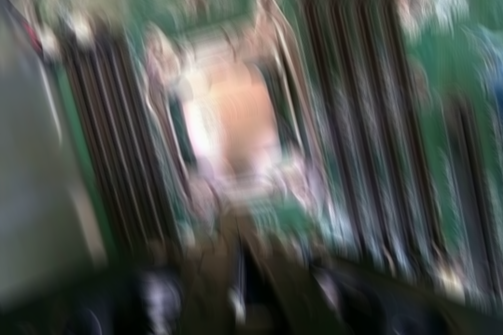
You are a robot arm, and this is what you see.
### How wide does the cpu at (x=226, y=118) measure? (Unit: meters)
Roughly 0.044 m.

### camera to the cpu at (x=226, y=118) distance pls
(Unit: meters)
It's roughly 0.177 m from the lens.

